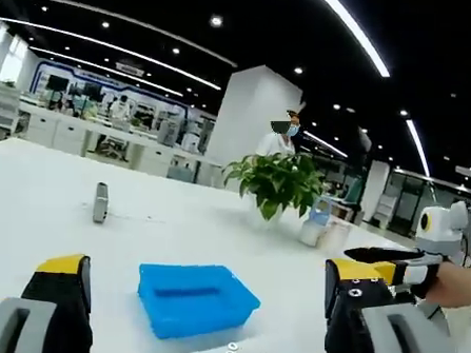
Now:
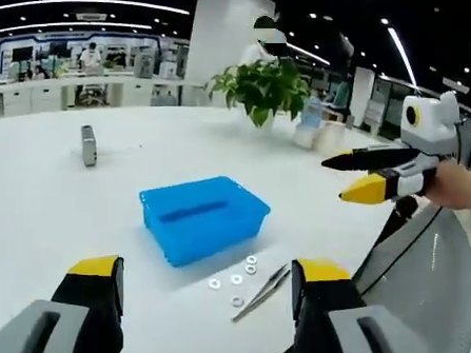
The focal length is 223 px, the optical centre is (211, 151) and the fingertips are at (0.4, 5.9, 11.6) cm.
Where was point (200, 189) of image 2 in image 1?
[197, 273]
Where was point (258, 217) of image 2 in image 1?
[247, 310]
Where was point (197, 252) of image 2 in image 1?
[182, 330]
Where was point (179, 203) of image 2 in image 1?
[175, 283]
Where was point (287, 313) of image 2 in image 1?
out of view
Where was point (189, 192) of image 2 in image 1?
[186, 274]
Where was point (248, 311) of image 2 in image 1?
out of view
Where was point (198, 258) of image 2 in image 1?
[182, 335]
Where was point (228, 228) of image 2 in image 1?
[215, 314]
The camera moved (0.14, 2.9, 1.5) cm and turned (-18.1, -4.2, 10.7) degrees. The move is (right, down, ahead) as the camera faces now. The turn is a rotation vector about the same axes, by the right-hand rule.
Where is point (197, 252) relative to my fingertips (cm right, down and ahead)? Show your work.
Match in image 1: (182, 330)
Lens distortion: too large to triangulate
Depth ≈ 26.2 cm
Right of the camera ≈ -1.7 cm
Down from the camera ≈ 12.8 cm
Offset = (right, down, depth) − fingertips = (-1.7, 12.8, 26.2) − (0.4, 5.9, 11.6) = (-2.1, 6.9, 14.6) cm
Would the fingertips close on that exact spot? no
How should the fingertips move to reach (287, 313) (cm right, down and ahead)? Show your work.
Match in image 1: out of view, so can't triangulate
Depth ≈ 19.9 cm
Right of the camera ≈ 8.9 cm
Down from the camera ≈ 19.0 cm
Offset = (right, down, depth) − fingertips = (8.9, 19.0, 19.9) − (0.4, 5.9, 11.6) = (8.5, 13.1, 8.3) cm
Would the fingertips close on that exact spot? no
